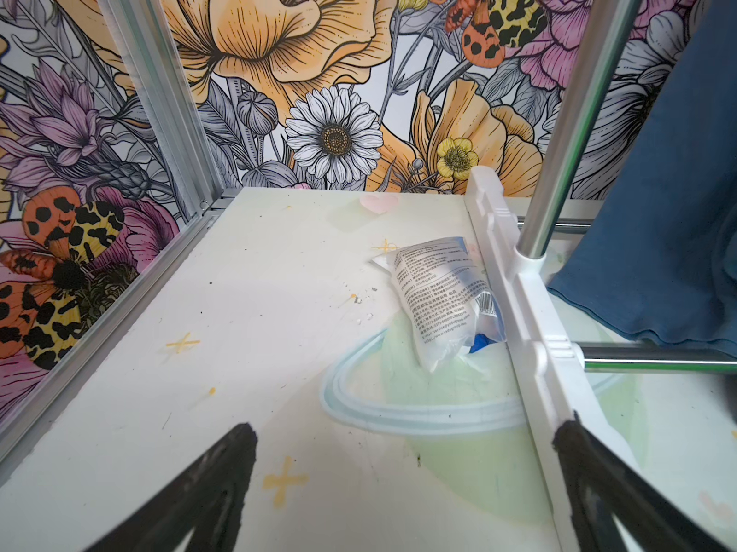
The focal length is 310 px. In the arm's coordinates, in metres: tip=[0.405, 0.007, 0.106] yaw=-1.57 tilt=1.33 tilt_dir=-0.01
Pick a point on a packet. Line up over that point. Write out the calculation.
Packet: at (436, 296)
Going straight down, the gripper lands at: (400, 529)
Gap right in the image ≈ 0.024 m
Gap up in the image ≈ 0.132 m
Image right, in the arm's axes = (cos(yaw), sin(yaw)) = (cos(-1.57), sin(-1.57)) = (0.001, -1.000)
Image up, in the arm's axes = (-sin(yaw), cos(yaw)) = (1.000, 0.001)
Move = gap right × image right + gap up × image up = 0.024 × (0.001, -1.000) + 0.132 × (1.000, 0.001) = (0.132, -0.024) m
Target = tip + move = (0.405, 0.007) + (0.132, -0.024) = (0.537, -0.017) m
Length of the move = √(0.132² + (-0.024)²) = 0.134 m
Lined up before the move (within 0.02 m)? 0.134 ≥ 0.02, so no
